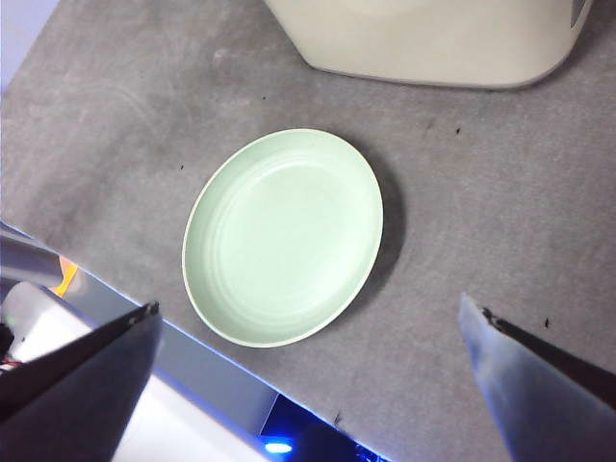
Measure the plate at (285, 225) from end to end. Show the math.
Actual size ≈ 19.7 cm
Edge pixels: (218, 333), (346, 142)
Apparent size = √((346 − 218)² + (333 − 142)²) = 230 px
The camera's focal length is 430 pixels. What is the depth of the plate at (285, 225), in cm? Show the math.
Distance from the camera = focal length × actual size / apparent size = 430 × 19.7 / 230 = 36.8 cm
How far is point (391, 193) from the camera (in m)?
0.371
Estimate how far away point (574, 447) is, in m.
0.086
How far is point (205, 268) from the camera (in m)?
0.411
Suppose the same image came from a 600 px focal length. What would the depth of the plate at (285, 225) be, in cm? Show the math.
Distance from the camera = focal length × actual size / apparent size = 600 × 19.7 / 230 = 51.4 cm
